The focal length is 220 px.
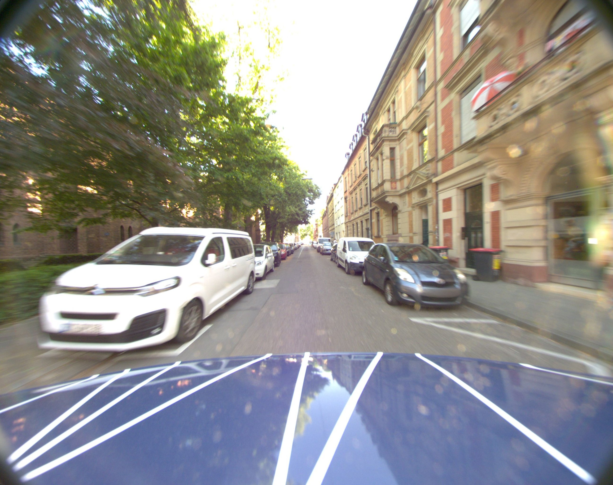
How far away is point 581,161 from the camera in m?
5.28

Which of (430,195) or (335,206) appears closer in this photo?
(430,195)

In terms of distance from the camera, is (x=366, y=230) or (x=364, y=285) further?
(x=366, y=230)

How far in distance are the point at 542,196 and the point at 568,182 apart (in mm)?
2690

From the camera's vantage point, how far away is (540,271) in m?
5.76

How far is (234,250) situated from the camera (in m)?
5.67

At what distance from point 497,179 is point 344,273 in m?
7.05

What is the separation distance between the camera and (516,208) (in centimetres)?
622

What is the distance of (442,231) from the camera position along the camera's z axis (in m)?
9.82

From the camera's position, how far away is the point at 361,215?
23847 mm

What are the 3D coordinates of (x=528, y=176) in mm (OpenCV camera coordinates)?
(5988, -1864, 5839)

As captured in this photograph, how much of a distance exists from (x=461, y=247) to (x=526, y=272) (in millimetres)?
2877

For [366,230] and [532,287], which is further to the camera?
[366,230]

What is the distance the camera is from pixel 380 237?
1811 cm

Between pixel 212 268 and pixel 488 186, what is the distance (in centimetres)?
891

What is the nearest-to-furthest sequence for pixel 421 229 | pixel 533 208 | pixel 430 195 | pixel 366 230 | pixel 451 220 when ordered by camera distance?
pixel 533 208
pixel 451 220
pixel 430 195
pixel 421 229
pixel 366 230

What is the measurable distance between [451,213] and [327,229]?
56679 millimetres

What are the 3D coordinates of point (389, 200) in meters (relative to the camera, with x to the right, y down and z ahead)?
(5.29, -2.88, 13.92)

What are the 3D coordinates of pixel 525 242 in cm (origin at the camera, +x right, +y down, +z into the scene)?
(609, -7, 602)

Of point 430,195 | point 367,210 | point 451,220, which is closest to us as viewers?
point 451,220

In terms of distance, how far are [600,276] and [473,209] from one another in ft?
18.6

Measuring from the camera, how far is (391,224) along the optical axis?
52.4 ft

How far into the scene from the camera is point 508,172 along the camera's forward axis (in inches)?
241
